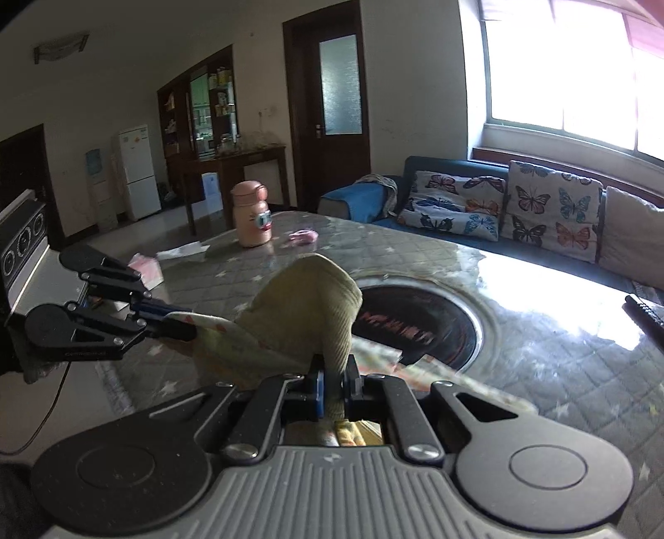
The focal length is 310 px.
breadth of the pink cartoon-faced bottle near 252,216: 8.8 cm
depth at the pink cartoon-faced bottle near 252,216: 69.4 cm
